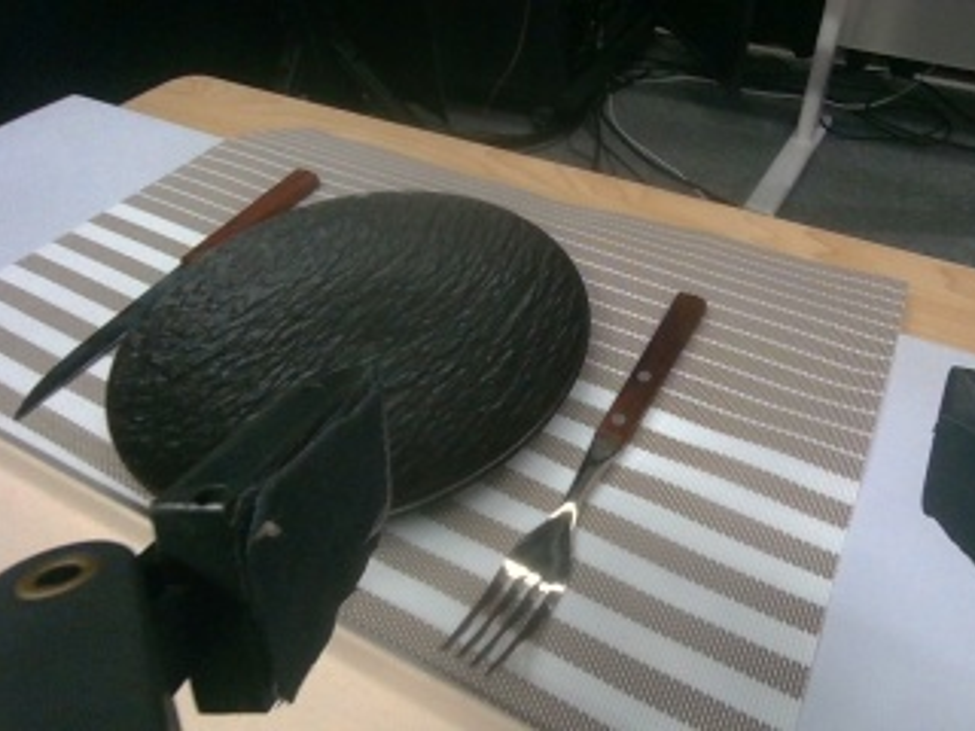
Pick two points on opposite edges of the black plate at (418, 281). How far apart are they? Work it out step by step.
Actual size ≈ 20.5 cm
Edges: (137, 327), (580, 366)
Apparent size = sqrt((580 - 137)^2 + (366 - 327)^2) = 445 px
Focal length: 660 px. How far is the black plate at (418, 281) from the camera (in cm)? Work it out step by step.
Distance from the camera = focal length * actual size / apparent size = 660 * 20.5 / 445 = 30.4 cm
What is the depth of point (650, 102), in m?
1.824
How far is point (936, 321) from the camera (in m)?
0.356
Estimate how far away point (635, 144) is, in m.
1.680
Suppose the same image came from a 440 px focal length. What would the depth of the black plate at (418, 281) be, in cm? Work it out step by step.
Distance from the camera = focal length * actual size / apparent size = 440 * 20.5 / 445 = 20.3 cm
